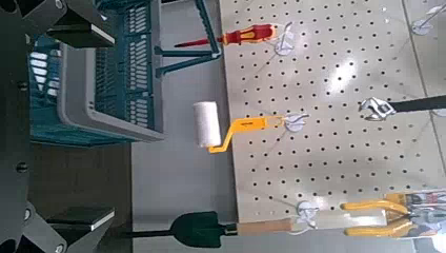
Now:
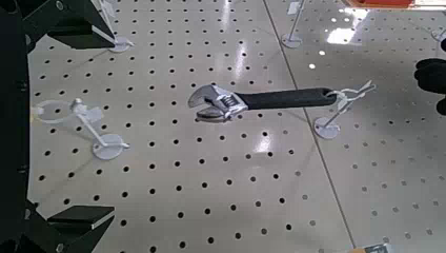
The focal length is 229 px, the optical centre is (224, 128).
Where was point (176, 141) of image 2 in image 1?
[332, 119]
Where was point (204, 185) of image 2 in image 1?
[352, 146]
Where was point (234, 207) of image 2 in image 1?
[370, 158]
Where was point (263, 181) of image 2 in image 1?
[389, 145]
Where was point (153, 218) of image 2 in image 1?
[324, 163]
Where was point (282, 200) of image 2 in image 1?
[401, 156]
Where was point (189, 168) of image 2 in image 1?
[342, 136]
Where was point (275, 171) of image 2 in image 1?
[397, 138]
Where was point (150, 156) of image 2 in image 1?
[318, 129]
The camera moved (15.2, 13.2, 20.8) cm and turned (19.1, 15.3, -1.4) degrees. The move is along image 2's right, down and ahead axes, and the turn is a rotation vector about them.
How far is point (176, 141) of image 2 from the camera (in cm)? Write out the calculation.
Same point in image 1: (332, 119)
Lens distortion: small
Corrected for the turn = (332, 119) rotated by (-19.1, -15.3, 1.4) degrees = (266, 197)
Disparity in x = 266 - 176 = 90 px
Pixels from centre = 266 - 224 = 42 px
Depth = (focal length * move right - pixels from centre * move ahead) / disparity = (229 * 15.2 - 42 * 20.8) / 90 = (3480.8 - 873.6) / 90 = 2607.2 / 90 = 29.0 cm
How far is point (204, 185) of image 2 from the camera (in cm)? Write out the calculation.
Same point in image 1: (352, 146)
Lens distortion: small
Corrected for the turn = (352, 146) rotated by (-19.1, -15.3, 1.4) degrees = (286, 224)
Disparity in x = 286 - 204 = 82 px
Pixels from centre = 286 - 224 = 62 px
Depth = (focal length * move right - pixels from centre * move ahead) / disparity = (229 * 15.2 - 62 * 20.8) / 82 = (3480.8 - 1289.6) / 82 = 2191.2 / 82 = 26.7 cm
